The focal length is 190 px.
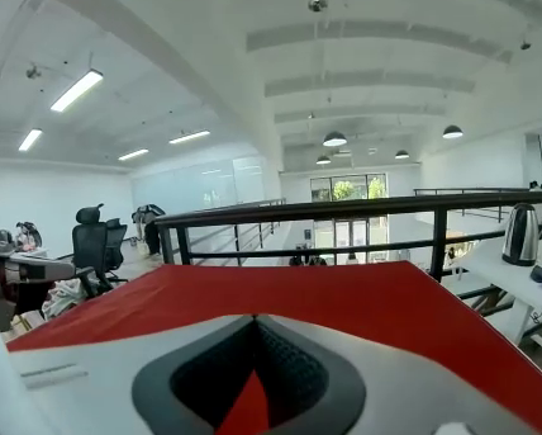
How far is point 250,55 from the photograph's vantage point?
2948mm

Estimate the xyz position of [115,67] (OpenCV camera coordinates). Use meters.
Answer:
(-2.723, -2.748, 2.321)

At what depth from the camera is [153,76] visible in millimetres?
2961

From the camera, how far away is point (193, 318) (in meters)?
0.473

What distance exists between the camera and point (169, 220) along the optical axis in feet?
3.418

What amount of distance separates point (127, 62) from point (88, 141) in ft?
12.734

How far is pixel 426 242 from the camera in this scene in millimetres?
872

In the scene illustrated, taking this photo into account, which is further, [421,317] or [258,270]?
[258,270]

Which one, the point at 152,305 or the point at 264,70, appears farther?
the point at 264,70

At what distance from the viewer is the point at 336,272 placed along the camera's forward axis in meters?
0.734

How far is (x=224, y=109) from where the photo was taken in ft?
6.963

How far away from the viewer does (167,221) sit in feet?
3.425

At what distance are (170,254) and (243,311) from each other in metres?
0.829

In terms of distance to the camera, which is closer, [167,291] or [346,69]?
[167,291]

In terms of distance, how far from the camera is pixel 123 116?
398.0 centimetres

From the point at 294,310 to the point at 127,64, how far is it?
4381mm

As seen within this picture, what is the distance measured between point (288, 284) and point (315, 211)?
1.248ft

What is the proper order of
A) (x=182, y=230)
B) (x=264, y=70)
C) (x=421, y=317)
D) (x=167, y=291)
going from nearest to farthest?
(x=421, y=317) → (x=167, y=291) → (x=182, y=230) → (x=264, y=70)

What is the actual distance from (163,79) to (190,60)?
9.698ft

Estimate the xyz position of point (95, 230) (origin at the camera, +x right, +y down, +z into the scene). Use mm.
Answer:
(-1452, 97, 1233)

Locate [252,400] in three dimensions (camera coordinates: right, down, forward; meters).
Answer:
(-0.024, 0.299, 0.241)

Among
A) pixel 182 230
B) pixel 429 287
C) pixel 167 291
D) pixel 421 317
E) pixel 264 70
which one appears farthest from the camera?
pixel 264 70

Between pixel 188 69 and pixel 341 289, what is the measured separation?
1.802 metres
